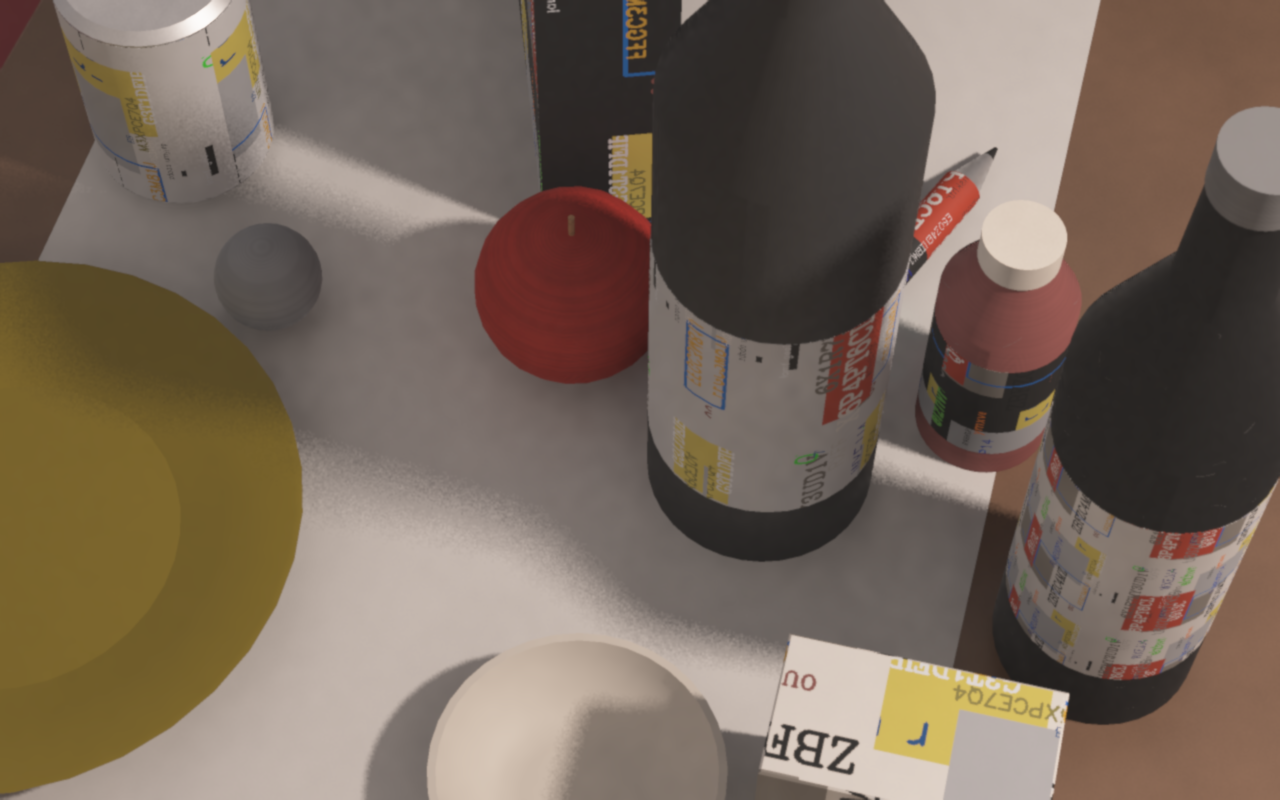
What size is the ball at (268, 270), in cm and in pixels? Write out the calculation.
True size ≈ 4.2 cm
Opposite edges: (257, 329), (278, 224)
Size in the image = √((278 - 257)² + (329 - 224)²) = 107 px
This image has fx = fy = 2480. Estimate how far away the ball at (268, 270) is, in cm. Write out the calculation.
Distance = focal length × true size / size in the image = 2480 × 4.2 / 107 = 97.3 cm
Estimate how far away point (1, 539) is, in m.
0.947
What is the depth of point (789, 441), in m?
0.870
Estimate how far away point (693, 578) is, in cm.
94.4
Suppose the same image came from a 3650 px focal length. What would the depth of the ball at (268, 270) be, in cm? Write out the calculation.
Distance = focal length × true size / size in the image = 3650 × 4.2 / 107 = 143.3 cm
